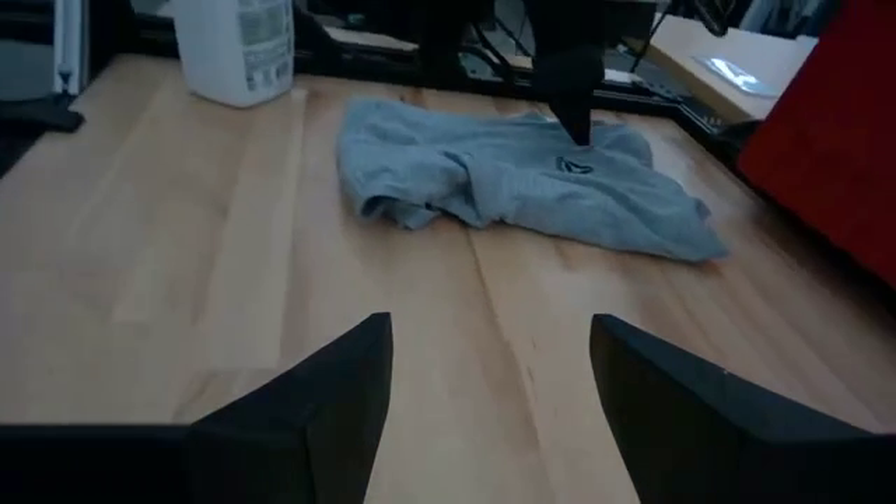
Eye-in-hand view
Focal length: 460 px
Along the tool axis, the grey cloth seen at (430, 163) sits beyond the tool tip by 0.257 m.
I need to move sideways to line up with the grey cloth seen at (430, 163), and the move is 0.026 m left.
